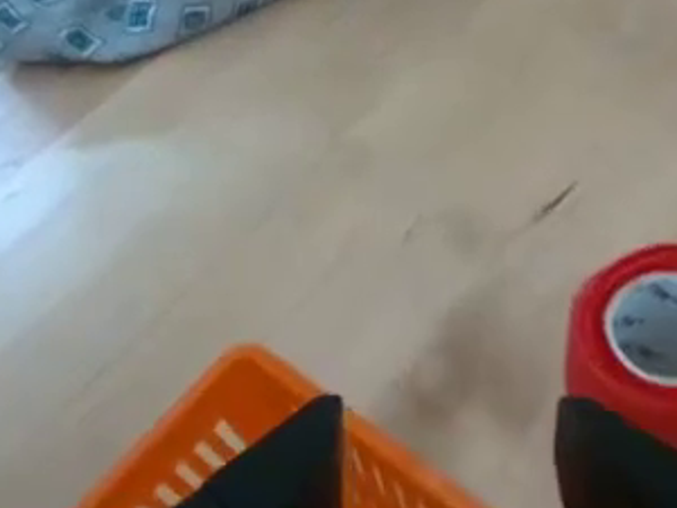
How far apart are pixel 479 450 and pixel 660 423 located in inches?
2.52

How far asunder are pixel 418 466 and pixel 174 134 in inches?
9.33

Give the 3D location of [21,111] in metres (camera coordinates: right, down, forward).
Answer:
(-0.165, -0.073, 0.394)

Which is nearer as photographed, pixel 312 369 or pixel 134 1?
pixel 312 369

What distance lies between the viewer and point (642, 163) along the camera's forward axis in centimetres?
26.2

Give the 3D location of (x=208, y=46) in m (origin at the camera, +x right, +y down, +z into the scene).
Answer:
(-0.066, -0.106, 0.386)

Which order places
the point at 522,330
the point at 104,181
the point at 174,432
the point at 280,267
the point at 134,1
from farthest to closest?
1. the point at 134,1
2. the point at 104,181
3. the point at 280,267
4. the point at 522,330
5. the point at 174,432

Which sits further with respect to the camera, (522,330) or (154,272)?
(154,272)

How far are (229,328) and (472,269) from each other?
90mm

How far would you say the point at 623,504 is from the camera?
0.079m

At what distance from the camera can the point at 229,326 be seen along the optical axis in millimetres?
266

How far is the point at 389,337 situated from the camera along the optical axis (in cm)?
24.5

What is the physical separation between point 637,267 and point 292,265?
13.5 centimetres

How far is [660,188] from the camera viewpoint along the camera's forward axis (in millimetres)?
253

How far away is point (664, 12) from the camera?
30.9 cm

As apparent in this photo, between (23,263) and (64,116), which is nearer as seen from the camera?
(23,263)

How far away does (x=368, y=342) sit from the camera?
9.68 inches

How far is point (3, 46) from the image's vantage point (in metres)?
0.417

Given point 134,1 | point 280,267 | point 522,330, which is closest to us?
point 522,330

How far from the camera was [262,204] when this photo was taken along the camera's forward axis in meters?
0.302

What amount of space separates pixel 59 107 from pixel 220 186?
125 millimetres

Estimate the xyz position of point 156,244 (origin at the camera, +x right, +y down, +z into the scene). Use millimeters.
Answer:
(-74, -3, 303)

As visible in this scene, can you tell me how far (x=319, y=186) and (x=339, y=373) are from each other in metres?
0.089
